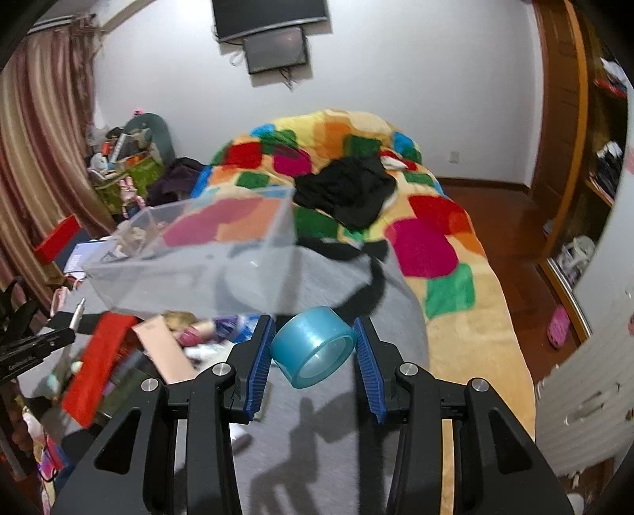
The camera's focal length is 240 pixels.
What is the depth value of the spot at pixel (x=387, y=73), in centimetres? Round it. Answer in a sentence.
The distance from the camera to the spot at pixel (x=387, y=73) is 121 centimetres.
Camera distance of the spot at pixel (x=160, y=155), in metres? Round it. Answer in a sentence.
In camera coordinates, the spot at pixel (x=160, y=155) has a depth of 1.46 metres.
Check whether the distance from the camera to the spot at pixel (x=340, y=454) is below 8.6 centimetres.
No
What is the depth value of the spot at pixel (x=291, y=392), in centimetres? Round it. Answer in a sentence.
The estimated depth of the spot at pixel (x=291, y=392) from the camera is 16 centimetres.
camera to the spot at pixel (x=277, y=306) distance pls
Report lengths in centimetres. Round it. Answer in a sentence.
Measured from the camera, the spot at pixel (x=277, y=306) is 23 centimetres away.
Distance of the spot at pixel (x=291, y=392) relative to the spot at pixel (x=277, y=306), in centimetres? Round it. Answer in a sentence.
The direct distance between the spot at pixel (x=277, y=306) and the spot at pixel (x=291, y=392) works out to 9 centimetres.
